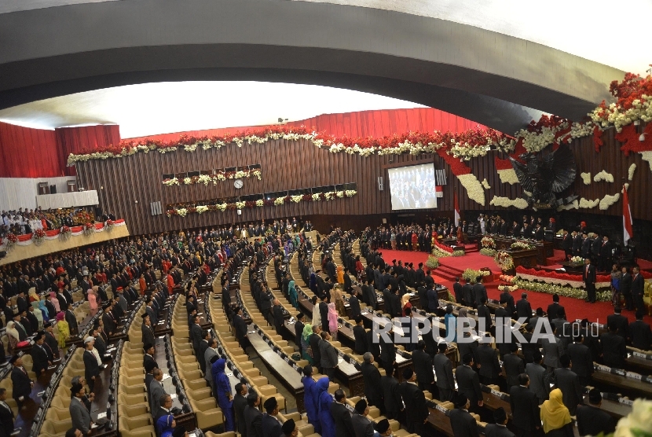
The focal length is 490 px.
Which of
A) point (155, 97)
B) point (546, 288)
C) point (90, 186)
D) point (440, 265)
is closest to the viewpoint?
point (546, 288)

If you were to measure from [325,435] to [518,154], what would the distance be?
13.9 metres

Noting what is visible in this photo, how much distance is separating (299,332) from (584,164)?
394 inches

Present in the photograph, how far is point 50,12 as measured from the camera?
7762mm

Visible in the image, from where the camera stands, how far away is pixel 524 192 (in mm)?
16984

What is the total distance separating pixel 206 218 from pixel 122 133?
26.4 feet

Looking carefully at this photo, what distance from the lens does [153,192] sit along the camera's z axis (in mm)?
28266

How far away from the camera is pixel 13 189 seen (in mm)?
21328

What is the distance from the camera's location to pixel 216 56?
8.81 meters

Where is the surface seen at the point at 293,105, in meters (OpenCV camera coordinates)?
(-1.83, -6.33, 27.55)

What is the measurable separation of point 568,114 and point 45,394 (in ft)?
41.2

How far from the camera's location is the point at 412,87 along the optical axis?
13203 mm

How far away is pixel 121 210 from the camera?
27828 mm

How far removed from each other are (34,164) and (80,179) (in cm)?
282

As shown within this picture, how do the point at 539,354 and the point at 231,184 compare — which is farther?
the point at 231,184

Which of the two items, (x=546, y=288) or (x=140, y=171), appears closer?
(x=546, y=288)

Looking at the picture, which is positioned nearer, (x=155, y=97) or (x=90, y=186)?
(x=155, y=97)

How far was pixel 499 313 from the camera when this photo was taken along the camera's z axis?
316 inches

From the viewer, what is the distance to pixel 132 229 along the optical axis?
92.3ft

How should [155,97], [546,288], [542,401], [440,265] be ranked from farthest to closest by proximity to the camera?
[155,97], [440,265], [546,288], [542,401]

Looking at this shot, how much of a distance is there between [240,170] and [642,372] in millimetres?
24310

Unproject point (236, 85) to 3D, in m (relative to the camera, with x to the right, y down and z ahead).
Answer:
(-3.96, -5.91, 21.77)

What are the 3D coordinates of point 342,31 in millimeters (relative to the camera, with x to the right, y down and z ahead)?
(303, -3356, 8781)
